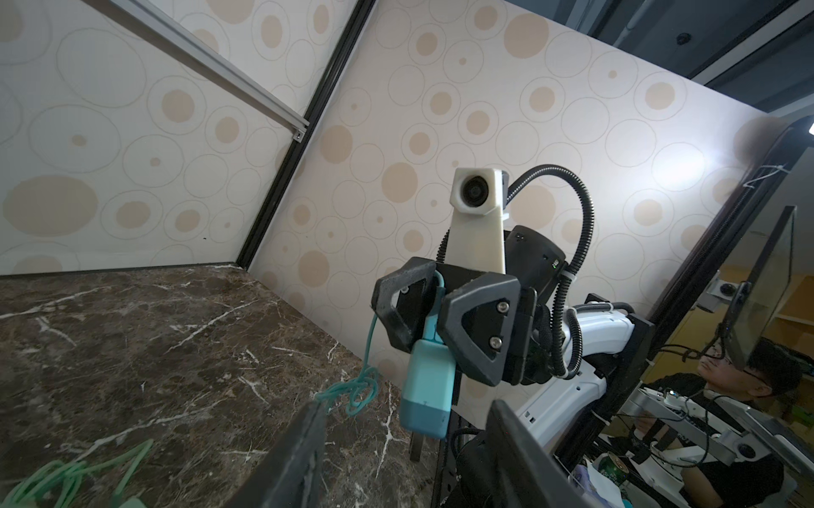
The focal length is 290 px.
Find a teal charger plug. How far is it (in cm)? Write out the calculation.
Position in the image: (425, 406)
Edge pixels: (412, 350), (453, 357)
Apparent span = √((453 - 412)² + (357 - 350)²) = 42 px
True span ≈ 2.4 cm
Distance = focal length × true span / apparent span = 290 × 2.4 / 42 = 16.6 cm
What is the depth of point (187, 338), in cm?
50.1
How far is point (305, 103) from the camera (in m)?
0.805
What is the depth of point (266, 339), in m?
0.613
